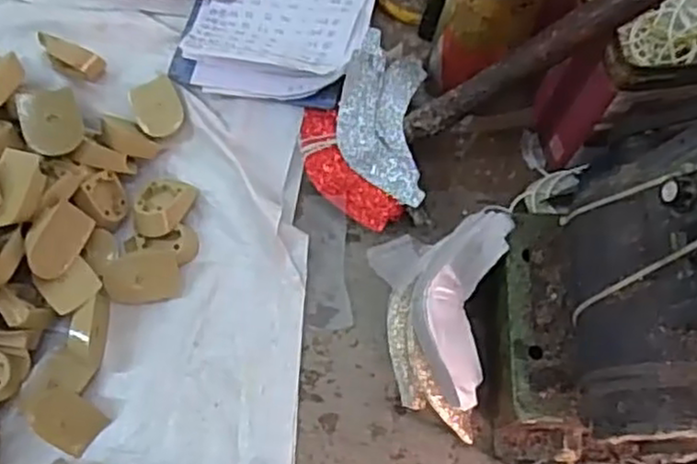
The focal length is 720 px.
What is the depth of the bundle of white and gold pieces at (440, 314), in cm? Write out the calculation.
Edge pixels: (502, 208), (459, 438)
Actual size ≈ 17.0 cm
Size in the image = √((502 − 459)² + (438 − 208)²) = 234 px
Distance from the camera = focal length × actual size ÷ size in the image = 720 × 17.0 ÷ 234 = 52.3 cm
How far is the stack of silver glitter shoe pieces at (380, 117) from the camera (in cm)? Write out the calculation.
Edge pixels: (380, 31), (379, 189)
Actual size ≈ 12.6 cm
Size in the image = √((380 − 379)² + (189 − 31)²) = 158 px
Distance from the camera = focal length × actual size ÷ size in the image = 720 × 12.6 ÷ 158 = 57.4 cm
